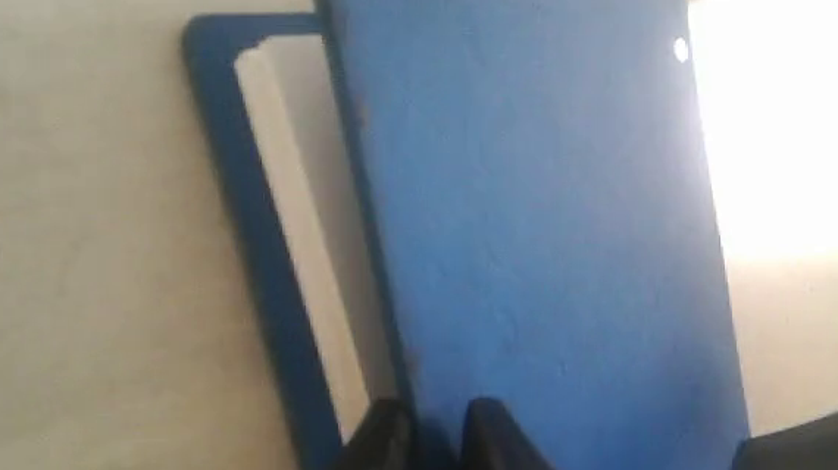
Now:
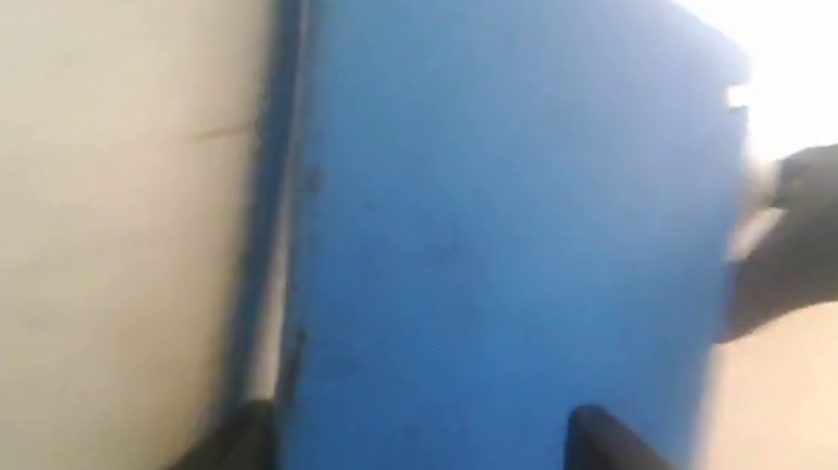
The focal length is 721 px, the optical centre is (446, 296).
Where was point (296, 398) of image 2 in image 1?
moved
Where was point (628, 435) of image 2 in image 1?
on the gripper
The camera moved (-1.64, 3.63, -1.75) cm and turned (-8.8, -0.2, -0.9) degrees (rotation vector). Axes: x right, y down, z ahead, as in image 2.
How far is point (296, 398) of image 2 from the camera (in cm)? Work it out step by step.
Same point in image 1: it moved, so can't triangulate
Depth ≈ 10.8 cm
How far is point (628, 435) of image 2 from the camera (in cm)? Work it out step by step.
Same point in image 1: it moves with the camera, so can't triangulate
Depth ≈ 10.8 cm
